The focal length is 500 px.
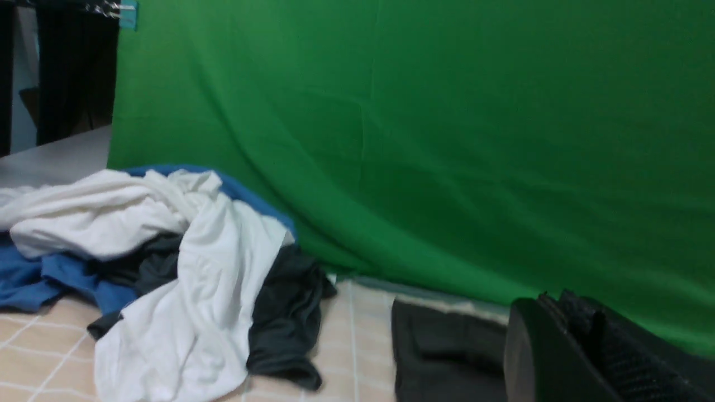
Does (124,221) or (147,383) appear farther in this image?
(124,221)

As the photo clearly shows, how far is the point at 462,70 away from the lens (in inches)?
24.27

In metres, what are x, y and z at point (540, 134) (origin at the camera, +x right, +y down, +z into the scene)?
(0.229, -0.092, 0.637)

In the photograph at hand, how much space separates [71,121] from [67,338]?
4.490ft

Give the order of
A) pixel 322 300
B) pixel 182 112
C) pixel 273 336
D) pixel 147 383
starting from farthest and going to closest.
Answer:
1. pixel 182 112
2. pixel 322 300
3. pixel 273 336
4. pixel 147 383

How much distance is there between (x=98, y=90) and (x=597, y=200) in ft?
4.88

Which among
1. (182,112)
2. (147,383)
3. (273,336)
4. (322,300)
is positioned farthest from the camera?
(182,112)

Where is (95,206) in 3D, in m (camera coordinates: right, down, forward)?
(-0.261, -0.001, 0.501)

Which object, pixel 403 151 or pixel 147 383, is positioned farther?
pixel 403 151

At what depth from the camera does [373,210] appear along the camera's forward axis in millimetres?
667

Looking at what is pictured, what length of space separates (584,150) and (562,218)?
92 millimetres

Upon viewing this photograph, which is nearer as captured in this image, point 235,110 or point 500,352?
point 500,352

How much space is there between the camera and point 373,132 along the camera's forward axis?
0.64 m

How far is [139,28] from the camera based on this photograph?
630mm

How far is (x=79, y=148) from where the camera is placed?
97.6 cm

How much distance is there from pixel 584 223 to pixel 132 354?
1.823 feet

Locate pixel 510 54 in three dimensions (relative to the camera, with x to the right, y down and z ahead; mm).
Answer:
(182, -184, 612)

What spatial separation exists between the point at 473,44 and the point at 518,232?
0.25 metres

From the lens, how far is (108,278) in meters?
0.49

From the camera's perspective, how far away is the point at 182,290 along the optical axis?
1.454 ft

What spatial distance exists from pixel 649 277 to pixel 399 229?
34.6 centimetres

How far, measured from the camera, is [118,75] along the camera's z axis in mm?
649

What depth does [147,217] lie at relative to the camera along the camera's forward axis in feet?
1.63
